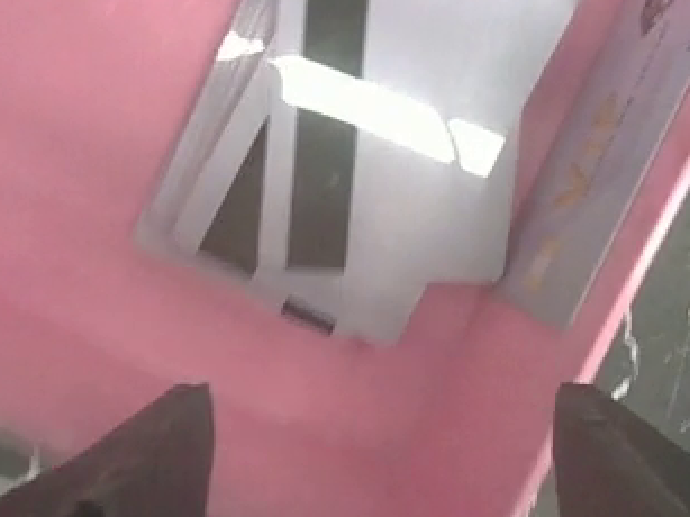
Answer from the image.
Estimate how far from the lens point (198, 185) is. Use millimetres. 206mm
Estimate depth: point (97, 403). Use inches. 7.1in
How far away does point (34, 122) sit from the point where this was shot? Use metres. 0.214m
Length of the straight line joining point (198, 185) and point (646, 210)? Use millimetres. 92mm
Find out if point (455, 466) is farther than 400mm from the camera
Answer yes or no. No
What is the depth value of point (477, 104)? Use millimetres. 209mm
